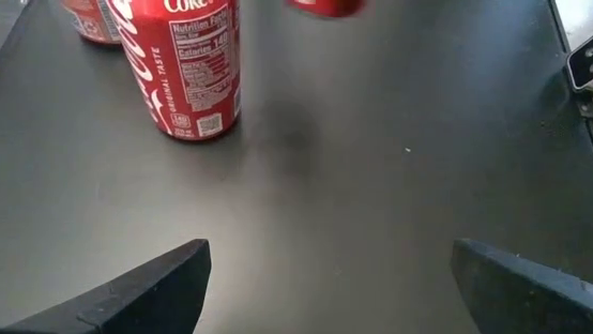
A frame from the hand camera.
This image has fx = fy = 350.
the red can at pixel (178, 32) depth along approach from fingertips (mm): 81
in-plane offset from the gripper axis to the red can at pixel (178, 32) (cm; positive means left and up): 6.8, 7.3
